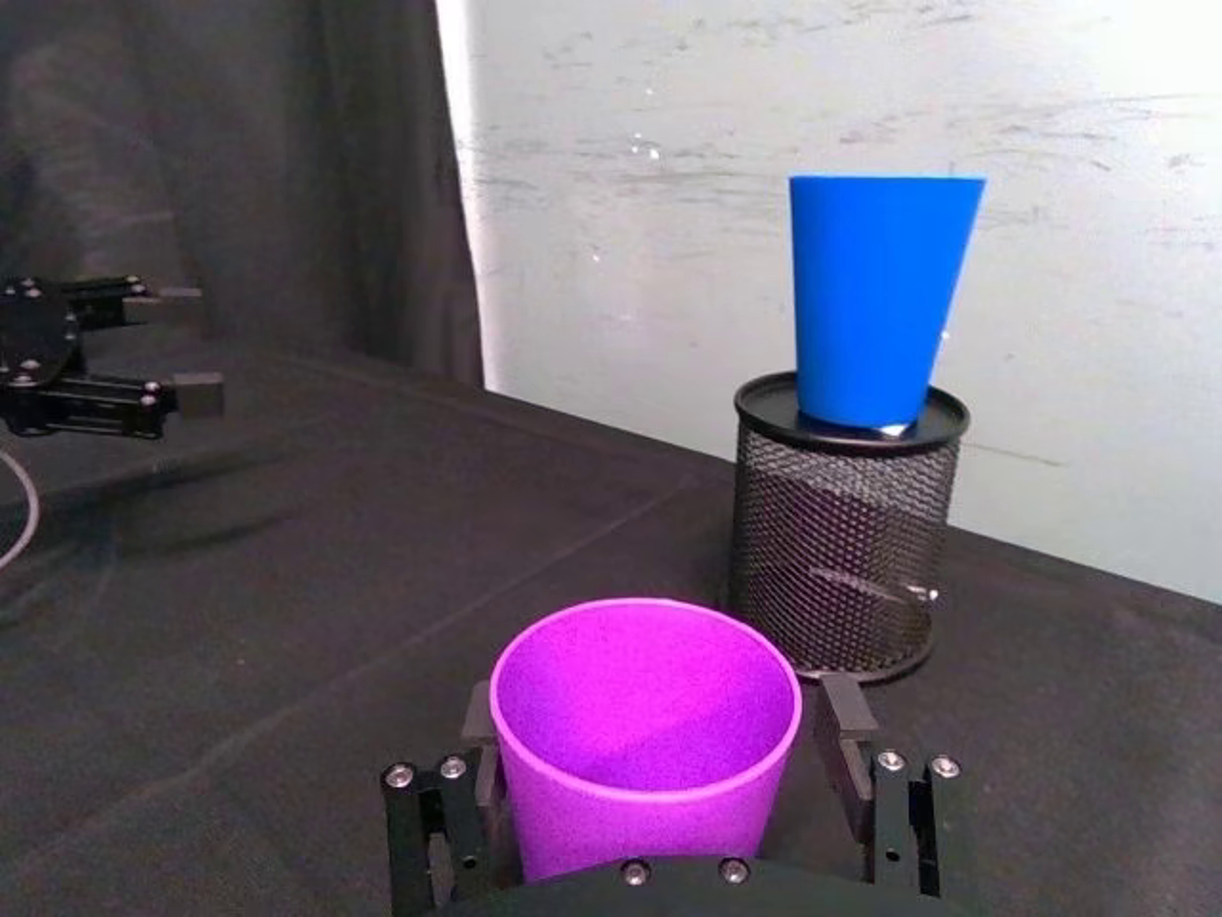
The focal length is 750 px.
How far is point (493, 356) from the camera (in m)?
1.081
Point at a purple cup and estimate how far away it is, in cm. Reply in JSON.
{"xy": [646, 715], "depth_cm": 16.8}
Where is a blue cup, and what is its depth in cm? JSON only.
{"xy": [881, 243], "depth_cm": 23.3}
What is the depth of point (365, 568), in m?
0.364
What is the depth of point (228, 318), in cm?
80.5
